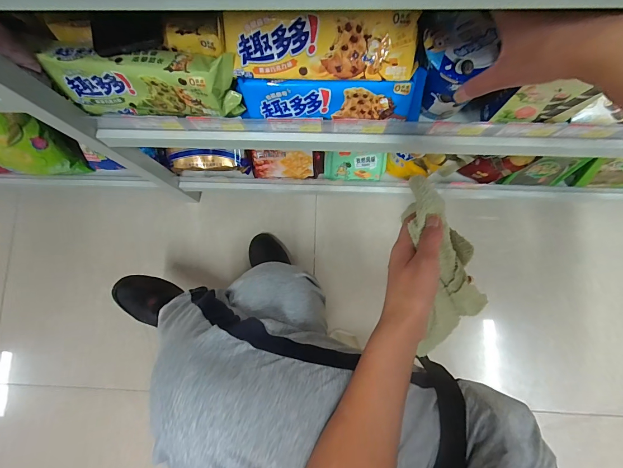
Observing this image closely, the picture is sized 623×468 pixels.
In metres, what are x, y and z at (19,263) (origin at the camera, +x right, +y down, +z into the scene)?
(-0.815, 0.084, 0.898)

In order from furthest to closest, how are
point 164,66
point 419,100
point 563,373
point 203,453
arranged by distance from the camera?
point 563,373
point 419,100
point 164,66
point 203,453

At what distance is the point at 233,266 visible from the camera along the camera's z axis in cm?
82.5

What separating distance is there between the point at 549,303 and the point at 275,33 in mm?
857

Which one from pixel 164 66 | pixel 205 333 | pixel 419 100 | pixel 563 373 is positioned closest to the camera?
pixel 205 333

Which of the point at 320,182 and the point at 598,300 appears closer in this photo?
the point at 320,182

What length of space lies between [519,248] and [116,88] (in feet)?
2.889

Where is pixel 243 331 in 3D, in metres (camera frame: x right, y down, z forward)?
(-0.060, 0.086, 0.285)

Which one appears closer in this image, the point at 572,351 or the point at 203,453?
the point at 203,453

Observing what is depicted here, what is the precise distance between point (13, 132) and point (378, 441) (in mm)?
765

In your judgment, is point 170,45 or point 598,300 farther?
point 598,300

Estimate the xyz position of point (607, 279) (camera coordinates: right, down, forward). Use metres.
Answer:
(0.724, 0.110, 0.786)

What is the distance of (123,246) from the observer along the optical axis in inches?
36.19

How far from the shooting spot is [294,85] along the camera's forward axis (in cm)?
38.1

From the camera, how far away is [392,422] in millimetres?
241

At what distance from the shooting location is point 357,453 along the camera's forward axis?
0.223 metres

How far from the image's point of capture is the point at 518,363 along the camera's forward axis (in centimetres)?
77.1

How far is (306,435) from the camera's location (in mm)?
250

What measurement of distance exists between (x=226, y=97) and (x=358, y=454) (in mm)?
392

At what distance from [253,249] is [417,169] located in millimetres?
437

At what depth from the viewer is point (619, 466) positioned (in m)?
0.746

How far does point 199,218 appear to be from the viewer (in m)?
0.869

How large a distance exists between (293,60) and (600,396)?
39.55 inches
